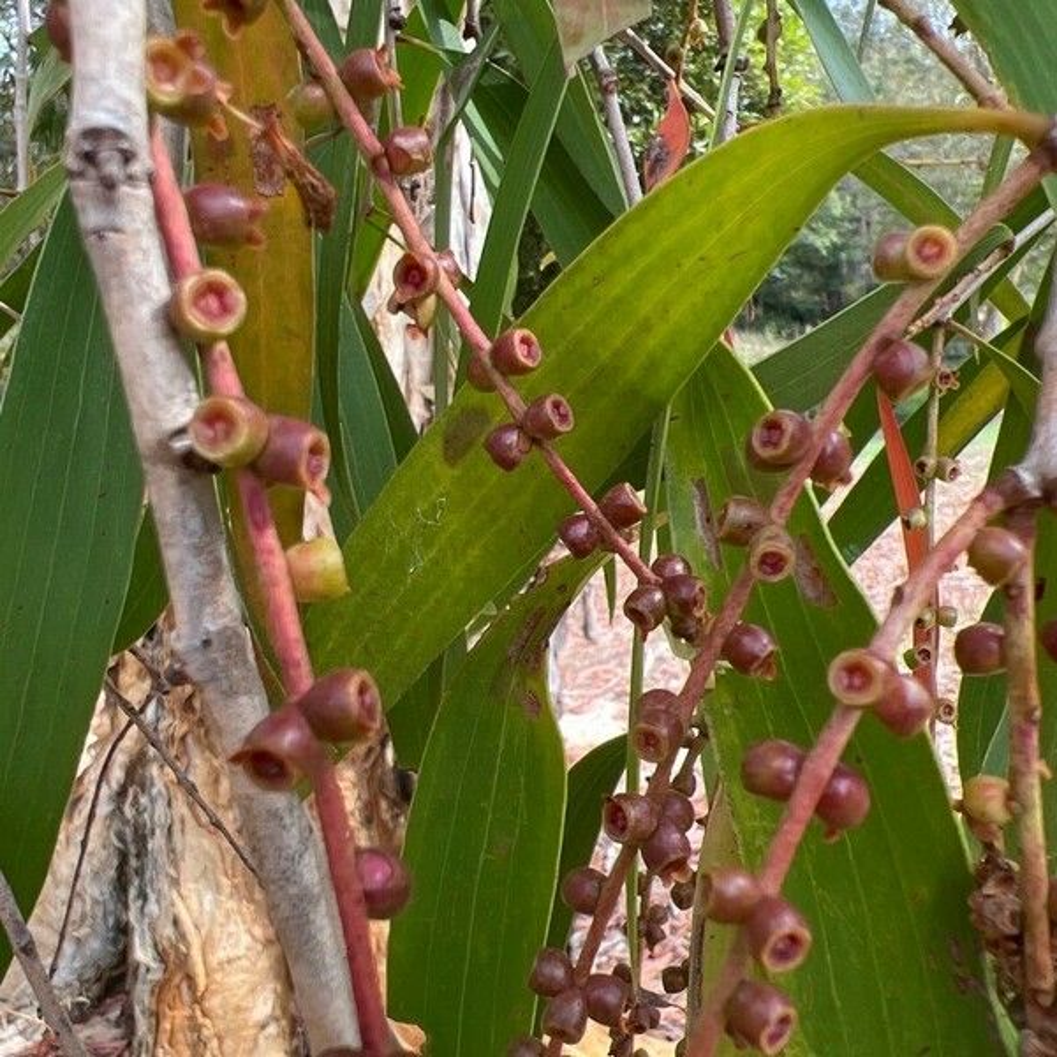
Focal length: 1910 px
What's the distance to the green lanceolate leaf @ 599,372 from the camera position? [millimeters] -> 174 millimetres
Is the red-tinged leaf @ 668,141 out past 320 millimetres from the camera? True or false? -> false
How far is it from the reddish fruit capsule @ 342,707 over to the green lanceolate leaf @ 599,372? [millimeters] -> 71 millimetres
